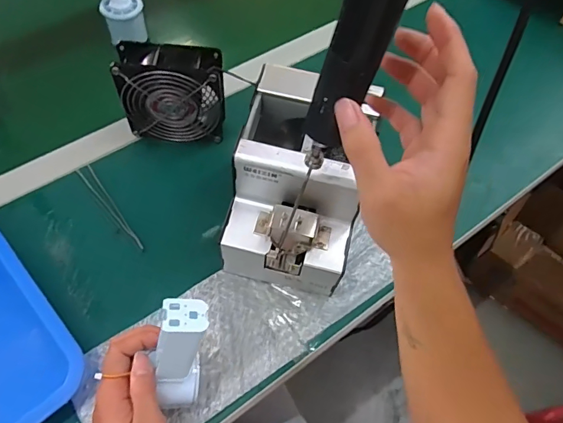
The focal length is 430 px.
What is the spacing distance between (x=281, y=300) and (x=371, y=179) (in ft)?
0.83

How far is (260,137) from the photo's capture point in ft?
1.56

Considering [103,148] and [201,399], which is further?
[103,148]

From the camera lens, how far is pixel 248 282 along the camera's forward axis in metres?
0.48

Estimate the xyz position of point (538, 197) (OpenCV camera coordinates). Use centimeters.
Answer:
(68.3, -3.5, 116.2)

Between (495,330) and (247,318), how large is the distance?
1110 mm

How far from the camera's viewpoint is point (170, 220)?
0.50 metres

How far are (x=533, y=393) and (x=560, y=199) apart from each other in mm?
577

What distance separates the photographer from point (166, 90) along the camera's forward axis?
1.647ft

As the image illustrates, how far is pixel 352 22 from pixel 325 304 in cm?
29.7

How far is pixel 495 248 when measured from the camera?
45.83 inches

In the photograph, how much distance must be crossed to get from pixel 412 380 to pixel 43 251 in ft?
1.32

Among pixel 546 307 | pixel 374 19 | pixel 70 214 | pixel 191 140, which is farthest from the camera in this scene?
pixel 546 307

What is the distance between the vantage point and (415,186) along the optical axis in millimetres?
257

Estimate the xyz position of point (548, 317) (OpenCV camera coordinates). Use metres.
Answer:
(0.757, 0.303, 1.222)

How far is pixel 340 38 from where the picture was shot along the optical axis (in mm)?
271

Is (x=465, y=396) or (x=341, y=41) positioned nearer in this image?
(x=341, y=41)

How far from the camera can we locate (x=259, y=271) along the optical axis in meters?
0.48

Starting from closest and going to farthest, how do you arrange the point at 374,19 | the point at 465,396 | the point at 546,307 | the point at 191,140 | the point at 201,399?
the point at 374,19
the point at 465,396
the point at 201,399
the point at 191,140
the point at 546,307

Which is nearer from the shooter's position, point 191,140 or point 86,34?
point 191,140

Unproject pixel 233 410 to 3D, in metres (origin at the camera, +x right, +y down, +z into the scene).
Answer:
(-0.047, 0.194, 0.410)

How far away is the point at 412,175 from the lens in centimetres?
26.0

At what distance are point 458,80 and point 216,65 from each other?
307 millimetres
